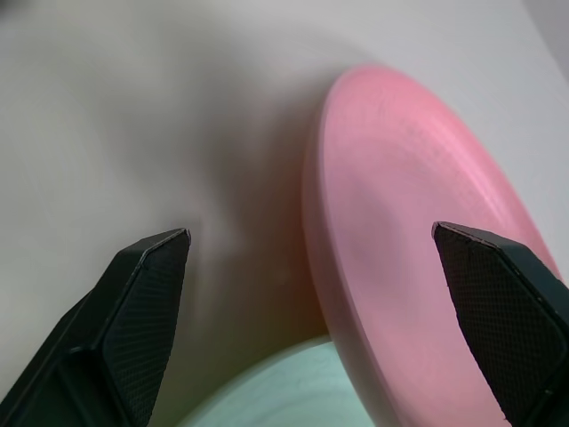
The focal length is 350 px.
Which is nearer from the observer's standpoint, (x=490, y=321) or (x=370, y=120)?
(x=490, y=321)

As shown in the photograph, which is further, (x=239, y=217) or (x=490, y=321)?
(x=239, y=217)

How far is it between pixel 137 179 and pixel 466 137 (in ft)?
0.67

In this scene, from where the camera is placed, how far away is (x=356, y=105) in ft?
0.56

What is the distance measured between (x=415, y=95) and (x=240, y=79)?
0.345ft

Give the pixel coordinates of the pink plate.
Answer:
[419, 222]

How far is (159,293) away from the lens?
78 mm

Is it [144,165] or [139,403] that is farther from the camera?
[144,165]

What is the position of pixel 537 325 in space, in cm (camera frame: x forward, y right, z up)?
(6.2, 4.6, -2.0)

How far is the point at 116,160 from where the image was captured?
0.12 metres

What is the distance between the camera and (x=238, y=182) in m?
0.14

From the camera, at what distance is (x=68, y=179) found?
108 millimetres

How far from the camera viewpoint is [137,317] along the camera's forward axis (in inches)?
2.63

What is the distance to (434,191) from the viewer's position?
213 mm

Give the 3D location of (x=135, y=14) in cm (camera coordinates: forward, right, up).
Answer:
(13.1, -5.5, 7.5)

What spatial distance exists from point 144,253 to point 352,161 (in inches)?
4.64

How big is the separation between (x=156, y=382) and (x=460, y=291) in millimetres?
76

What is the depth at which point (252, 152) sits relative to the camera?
14.6 cm
